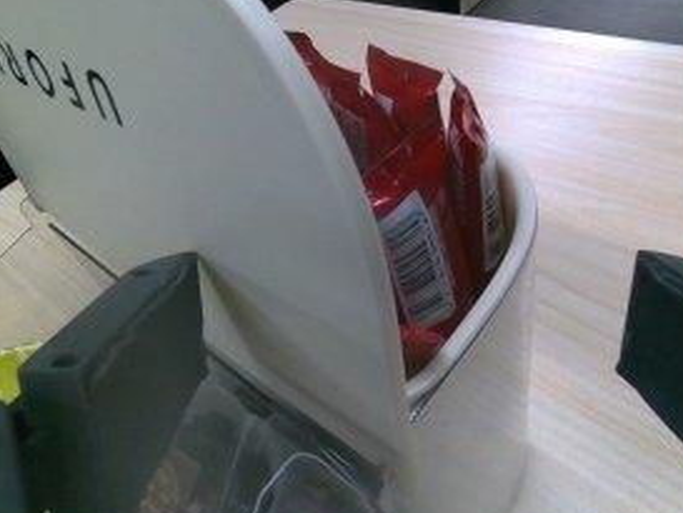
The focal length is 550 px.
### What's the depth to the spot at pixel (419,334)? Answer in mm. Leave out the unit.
98

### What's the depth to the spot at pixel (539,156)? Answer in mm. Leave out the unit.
328

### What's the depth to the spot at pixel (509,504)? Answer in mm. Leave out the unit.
202

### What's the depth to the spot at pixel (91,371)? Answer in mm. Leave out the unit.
64

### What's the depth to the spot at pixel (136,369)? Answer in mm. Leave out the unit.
72

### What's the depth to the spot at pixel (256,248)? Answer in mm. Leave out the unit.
77

